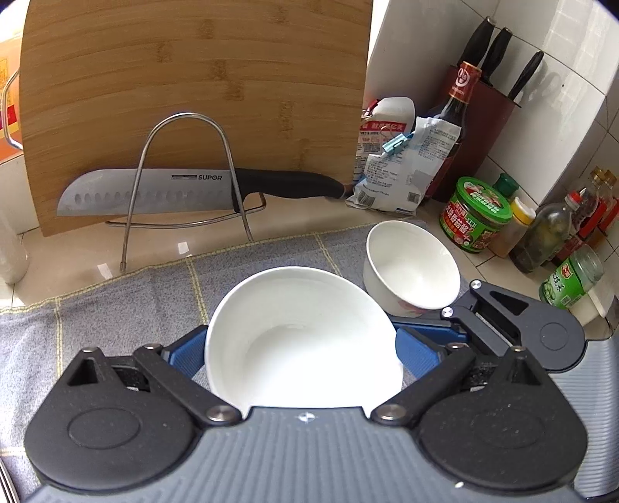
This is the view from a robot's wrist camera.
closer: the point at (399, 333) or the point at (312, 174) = point at (399, 333)
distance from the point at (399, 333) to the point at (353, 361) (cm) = 4
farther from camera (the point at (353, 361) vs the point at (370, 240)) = point at (370, 240)
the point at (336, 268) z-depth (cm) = 32
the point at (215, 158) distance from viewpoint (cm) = 24
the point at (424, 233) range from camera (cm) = 31
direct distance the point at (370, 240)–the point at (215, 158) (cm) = 17
